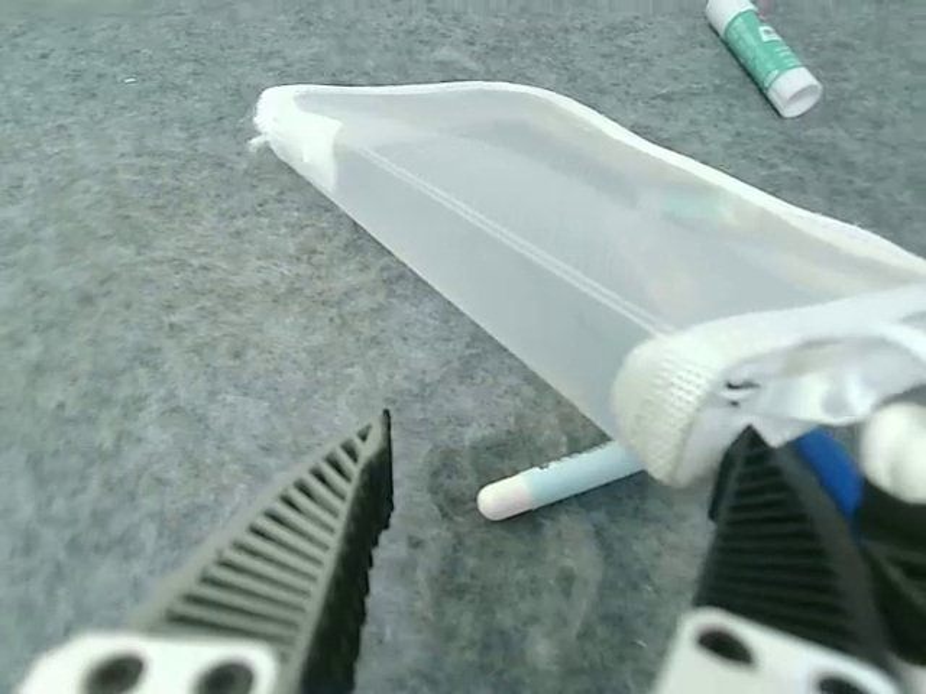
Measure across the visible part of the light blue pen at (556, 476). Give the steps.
True span ≈ 1.1 cm
Opposite edges: (552, 463), (563, 498)
Span in the image = sqrt((563 - 552)^2 + (498 - 463)^2) = 37 px
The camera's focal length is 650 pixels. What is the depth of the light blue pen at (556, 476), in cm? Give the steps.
Distance = focal length * true span / span in the image = 650 * 1.1 / 37 = 19.3 cm
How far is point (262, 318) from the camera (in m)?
0.226
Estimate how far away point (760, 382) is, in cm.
12.2
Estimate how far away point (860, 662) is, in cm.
7.0
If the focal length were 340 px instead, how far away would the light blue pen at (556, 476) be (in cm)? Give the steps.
Distance = focal length * true span / span in the image = 340 * 1.1 / 37 = 10.1 cm
